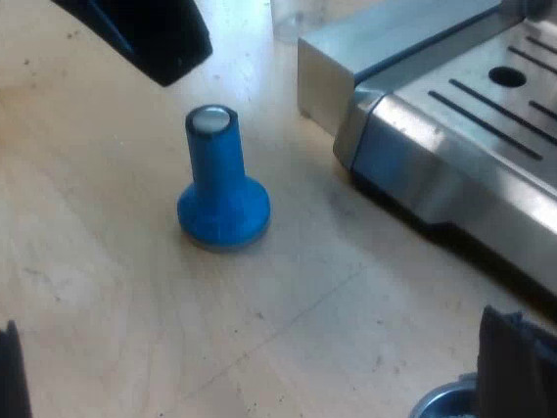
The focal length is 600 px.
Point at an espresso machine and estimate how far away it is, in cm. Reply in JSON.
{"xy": [459, 147], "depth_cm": 28.0}
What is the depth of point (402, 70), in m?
0.33
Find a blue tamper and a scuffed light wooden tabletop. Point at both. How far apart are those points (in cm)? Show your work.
Blue tamper: at (222, 187), depth ≈ 29.8 cm
Scuffed light wooden tabletop: at (78, 255), depth ≈ 32.3 cm
Difference in the image plane ≈ 8.6 cm
Depth difference = 32.3 - 29.8 = 2.5 cm
Distance = √(difference in the image plane² + depth difference²) = √(8.6² + 2.5²) = 9.0 cm
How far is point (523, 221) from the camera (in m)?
0.26
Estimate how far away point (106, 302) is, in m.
0.30
